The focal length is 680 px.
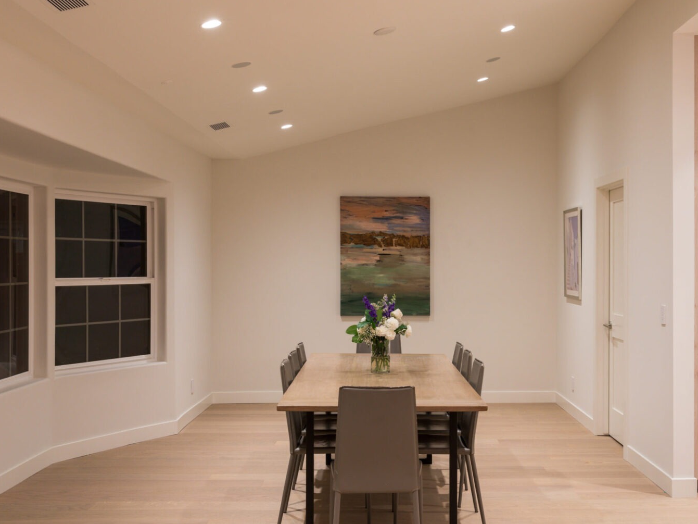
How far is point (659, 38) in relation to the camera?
427 centimetres

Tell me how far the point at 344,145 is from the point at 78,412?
12.2 feet

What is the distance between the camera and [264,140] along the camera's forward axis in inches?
264

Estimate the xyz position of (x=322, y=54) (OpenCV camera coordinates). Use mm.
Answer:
(-164, -1347, 4472)

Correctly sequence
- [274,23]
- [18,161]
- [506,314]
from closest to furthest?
[274,23] → [18,161] → [506,314]

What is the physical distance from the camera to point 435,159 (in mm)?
7313

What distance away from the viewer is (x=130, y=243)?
5979mm

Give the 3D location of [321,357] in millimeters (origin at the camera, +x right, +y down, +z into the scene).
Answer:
(-201, 728, 5224)

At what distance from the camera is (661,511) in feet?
12.6

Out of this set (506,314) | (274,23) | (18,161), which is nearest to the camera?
(274,23)

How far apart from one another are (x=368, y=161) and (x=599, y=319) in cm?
297

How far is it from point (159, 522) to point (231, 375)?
349 centimetres

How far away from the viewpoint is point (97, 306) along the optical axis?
570cm

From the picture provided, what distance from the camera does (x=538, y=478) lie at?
454cm

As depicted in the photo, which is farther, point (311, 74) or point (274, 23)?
point (311, 74)

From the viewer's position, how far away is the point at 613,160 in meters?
5.23

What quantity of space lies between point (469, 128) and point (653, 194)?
10.3 ft

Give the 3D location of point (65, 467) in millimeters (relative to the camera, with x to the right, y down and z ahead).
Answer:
(-2029, 1480, 5070)

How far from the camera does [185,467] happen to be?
5018 millimetres

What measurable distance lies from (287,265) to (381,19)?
375cm

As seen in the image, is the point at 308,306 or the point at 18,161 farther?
the point at 308,306

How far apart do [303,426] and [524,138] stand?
4445 millimetres

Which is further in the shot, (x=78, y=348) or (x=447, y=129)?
(x=447, y=129)
